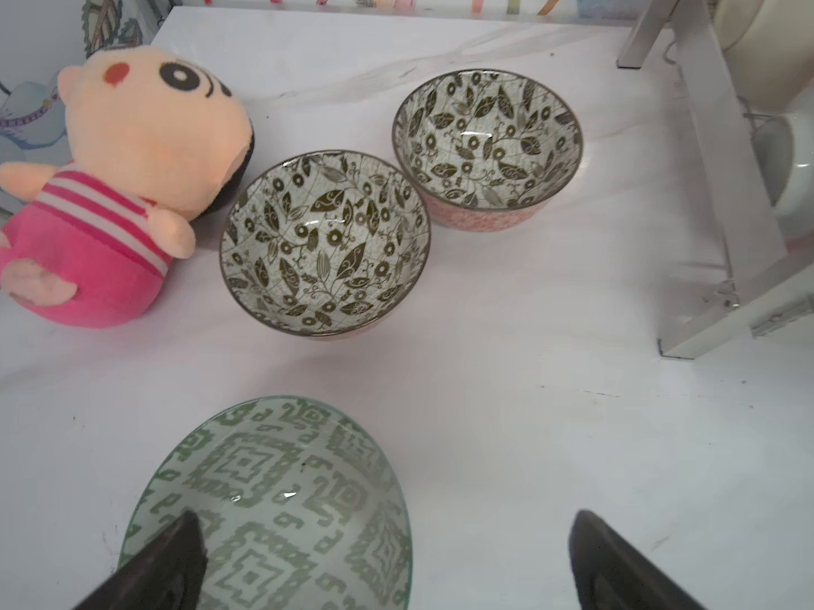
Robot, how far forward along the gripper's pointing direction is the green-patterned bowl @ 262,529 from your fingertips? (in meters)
I'd say 0.074 meters.

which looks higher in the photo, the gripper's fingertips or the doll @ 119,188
The doll @ 119,188 is higher in the photo.

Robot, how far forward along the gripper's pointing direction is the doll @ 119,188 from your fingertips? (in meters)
I'd say 0.169 meters.

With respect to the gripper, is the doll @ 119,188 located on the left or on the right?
My answer: left.

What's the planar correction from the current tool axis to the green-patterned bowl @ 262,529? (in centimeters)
It's 6.6 centimeters to the left and 9.8 centimeters down in the gripper's frame.

